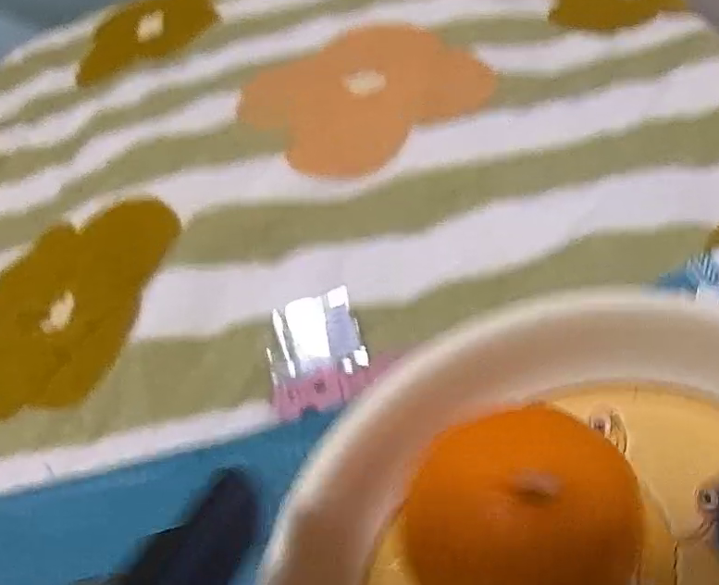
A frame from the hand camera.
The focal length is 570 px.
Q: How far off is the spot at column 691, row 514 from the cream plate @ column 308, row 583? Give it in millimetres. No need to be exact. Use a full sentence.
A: Measured point to point, the cream plate @ column 308, row 583 and the spot at column 691, row 514 are 112 mm apart.
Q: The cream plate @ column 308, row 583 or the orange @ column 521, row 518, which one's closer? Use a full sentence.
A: Weighing the orange @ column 521, row 518 against the cream plate @ column 308, row 583 for camera distance, the nearer is the orange.
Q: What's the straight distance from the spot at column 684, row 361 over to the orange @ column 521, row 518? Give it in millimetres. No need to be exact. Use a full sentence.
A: As the crow flies, the spot at column 684, row 361 to the orange @ column 521, row 518 is 88 mm.
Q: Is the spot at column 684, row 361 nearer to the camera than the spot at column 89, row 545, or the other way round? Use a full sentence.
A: The spot at column 89, row 545 and the spot at column 684, row 361 differ in depth, and the closer of them is the spot at column 684, row 361.
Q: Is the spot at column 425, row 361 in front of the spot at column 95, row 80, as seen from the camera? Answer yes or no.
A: Yes.
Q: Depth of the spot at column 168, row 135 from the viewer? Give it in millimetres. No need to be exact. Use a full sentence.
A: Measured from the camera, the spot at column 168, row 135 is 628 mm away.
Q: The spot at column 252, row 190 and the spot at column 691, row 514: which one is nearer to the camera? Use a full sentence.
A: Comparing the spot at column 252, row 190 and the spot at column 691, row 514, the smaller distance from the camera belongs to the spot at column 691, row 514.
